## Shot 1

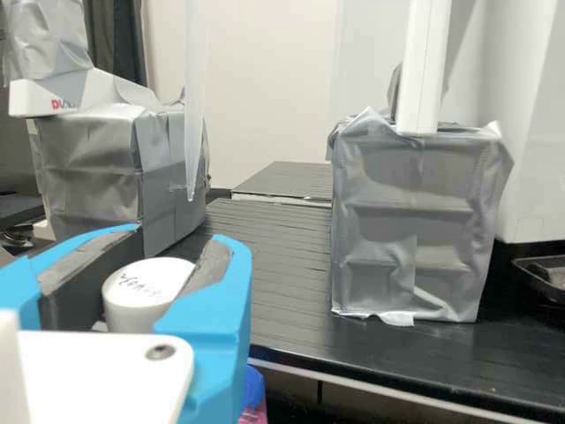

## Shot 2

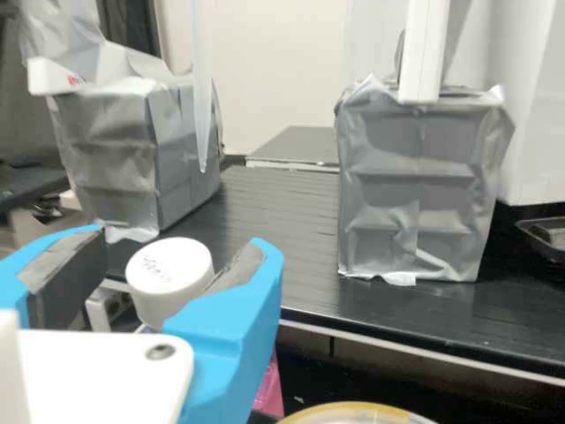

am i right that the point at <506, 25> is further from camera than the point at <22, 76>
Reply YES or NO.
NO
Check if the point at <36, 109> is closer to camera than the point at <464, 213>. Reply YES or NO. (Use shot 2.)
NO
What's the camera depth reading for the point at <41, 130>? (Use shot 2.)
I'd say 100.9cm.
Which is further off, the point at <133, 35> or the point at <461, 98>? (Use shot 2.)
Looks like the point at <133, 35>.
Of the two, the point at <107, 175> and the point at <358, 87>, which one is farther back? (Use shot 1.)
The farther one is the point at <358, 87>.
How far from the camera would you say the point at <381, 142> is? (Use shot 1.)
20.3cm or so.
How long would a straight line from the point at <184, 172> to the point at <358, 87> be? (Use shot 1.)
Estimated: 23.9cm.
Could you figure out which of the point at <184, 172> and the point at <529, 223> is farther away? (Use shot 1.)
The point at <184, 172> is further away.
